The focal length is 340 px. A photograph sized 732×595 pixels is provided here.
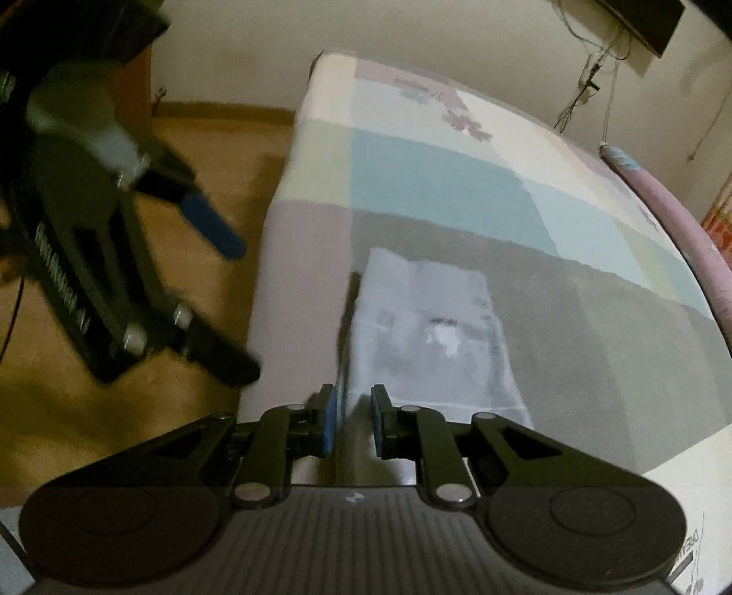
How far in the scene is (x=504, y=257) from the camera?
285 mm

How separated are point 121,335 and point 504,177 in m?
0.458

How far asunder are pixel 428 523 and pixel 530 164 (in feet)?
1.900

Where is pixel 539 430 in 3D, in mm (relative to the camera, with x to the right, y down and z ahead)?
(118, 75, 187)

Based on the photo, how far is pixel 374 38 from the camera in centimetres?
100.1

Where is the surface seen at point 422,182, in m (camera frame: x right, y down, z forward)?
(0.068, -0.135, 0.326)

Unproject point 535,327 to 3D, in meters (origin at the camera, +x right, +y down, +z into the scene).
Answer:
(0.142, 0.010, 0.242)

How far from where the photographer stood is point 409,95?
517 mm

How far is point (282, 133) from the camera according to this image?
1251 millimetres

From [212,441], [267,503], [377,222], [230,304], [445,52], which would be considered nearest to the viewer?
[267,503]

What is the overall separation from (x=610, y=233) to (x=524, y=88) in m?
1.167

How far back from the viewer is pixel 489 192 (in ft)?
1.166

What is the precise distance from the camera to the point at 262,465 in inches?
2.59

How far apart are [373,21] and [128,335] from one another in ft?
4.674

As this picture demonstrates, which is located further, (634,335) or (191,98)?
(191,98)

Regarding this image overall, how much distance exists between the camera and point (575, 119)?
3.941 feet

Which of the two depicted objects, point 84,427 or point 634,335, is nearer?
point 634,335

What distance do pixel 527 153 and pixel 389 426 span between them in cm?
60.1

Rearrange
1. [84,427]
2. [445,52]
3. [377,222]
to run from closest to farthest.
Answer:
1. [377,222]
2. [84,427]
3. [445,52]

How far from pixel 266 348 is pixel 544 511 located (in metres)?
0.160

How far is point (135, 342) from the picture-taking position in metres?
0.080

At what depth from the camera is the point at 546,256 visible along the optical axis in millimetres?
310

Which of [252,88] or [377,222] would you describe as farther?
[252,88]
